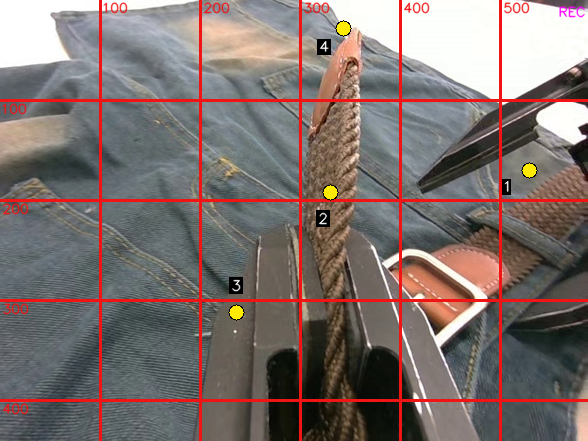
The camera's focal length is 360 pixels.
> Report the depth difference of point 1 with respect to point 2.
Roughly 6.6 in farther from the camera.
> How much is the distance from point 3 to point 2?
I'd say 1.2 in.
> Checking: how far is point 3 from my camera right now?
That's 2.5 in.
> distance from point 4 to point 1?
The distance is about 10.8 in.
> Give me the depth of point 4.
About 16.3 in.
